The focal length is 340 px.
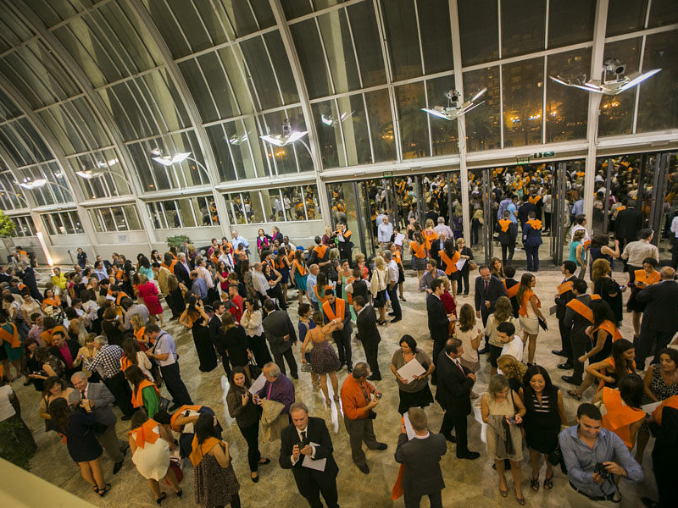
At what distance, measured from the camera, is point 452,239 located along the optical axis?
915cm

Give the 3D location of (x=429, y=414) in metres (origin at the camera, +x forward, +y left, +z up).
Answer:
(5.37, -1.41, -2.51)

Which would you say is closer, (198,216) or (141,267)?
(141,267)

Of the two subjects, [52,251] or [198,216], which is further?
[52,251]

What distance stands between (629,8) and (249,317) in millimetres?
11521

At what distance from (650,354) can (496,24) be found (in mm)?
9050

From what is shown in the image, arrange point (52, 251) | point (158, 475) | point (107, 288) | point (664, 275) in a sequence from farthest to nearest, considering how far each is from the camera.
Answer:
point (52, 251) → point (107, 288) → point (664, 275) → point (158, 475)

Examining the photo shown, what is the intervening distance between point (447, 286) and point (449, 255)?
112 inches

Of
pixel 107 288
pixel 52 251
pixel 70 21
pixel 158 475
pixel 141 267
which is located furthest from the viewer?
pixel 52 251

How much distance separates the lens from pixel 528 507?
150 inches

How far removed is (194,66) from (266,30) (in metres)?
3.79

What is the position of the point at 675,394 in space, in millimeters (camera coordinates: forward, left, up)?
(3617, -3539, -1486)

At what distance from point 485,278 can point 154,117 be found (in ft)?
53.3

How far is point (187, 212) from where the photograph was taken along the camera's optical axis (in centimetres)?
1716

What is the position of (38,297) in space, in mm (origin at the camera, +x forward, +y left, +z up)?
(13242, 11585, -1683)

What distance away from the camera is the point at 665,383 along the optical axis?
3.72m

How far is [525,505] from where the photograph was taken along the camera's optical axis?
12.6 feet

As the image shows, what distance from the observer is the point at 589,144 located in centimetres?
930

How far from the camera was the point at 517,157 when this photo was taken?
1021cm

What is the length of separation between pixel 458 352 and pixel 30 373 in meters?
7.52

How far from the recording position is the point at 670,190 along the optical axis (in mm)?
9500

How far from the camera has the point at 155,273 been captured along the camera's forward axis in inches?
416

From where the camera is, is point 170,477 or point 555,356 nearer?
point 170,477
